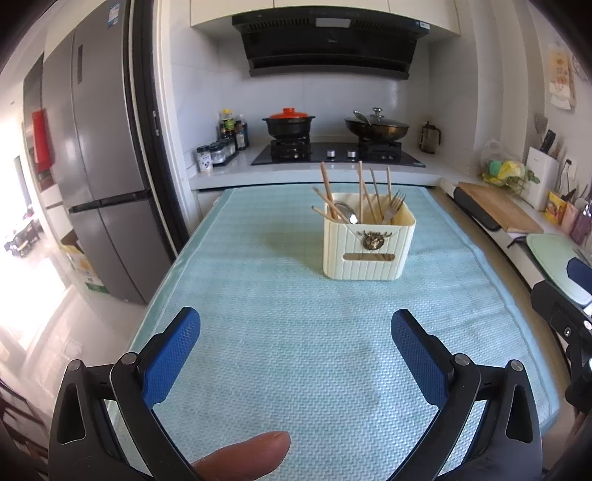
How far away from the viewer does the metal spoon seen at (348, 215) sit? 438 mm
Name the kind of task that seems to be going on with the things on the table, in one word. Sorting
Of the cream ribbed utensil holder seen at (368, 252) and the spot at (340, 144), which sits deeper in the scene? the spot at (340, 144)
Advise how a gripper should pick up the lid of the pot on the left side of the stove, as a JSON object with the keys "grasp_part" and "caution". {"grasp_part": "the knob on top of the lid", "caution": "lift it straight up and slowly, as the pot may be hot"}
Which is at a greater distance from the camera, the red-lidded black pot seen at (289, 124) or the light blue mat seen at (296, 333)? the red-lidded black pot
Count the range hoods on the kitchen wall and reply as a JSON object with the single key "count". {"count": 1}
